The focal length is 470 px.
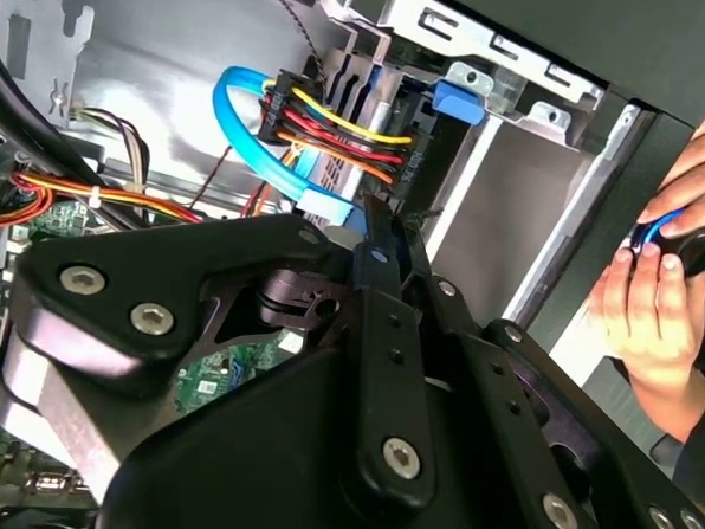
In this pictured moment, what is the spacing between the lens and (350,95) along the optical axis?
0.21 meters

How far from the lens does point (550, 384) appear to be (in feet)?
0.35

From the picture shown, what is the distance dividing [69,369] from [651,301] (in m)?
0.42

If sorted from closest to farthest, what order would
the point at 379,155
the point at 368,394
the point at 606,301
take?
1. the point at 368,394
2. the point at 379,155
3. the point at 606,301

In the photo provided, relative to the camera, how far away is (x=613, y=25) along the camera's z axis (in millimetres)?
141

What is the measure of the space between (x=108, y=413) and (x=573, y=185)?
176 mm

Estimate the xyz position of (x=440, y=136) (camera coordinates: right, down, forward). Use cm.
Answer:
(3.1, -4.5, 16.6)

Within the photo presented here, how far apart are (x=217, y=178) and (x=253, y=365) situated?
13.9 cm

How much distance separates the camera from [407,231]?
146 millimetres

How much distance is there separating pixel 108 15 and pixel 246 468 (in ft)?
0.92

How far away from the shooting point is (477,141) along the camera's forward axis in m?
0.17

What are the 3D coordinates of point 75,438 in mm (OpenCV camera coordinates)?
(-40, 25, 67)

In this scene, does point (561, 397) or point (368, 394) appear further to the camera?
point (561, 397)

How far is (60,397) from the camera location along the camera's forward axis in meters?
0.07

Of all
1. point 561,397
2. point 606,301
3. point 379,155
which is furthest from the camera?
point 606,301

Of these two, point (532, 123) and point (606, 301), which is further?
point (606, 301)

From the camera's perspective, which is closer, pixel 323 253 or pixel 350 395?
pixel 350 395

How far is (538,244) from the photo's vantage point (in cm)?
21.4

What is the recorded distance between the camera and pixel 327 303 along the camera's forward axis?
11.4 centimetres

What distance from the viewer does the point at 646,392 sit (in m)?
0.47

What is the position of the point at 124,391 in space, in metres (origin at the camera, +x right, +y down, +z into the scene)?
(-0.033, 0.019, 0.068)

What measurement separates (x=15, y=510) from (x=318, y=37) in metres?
0.37
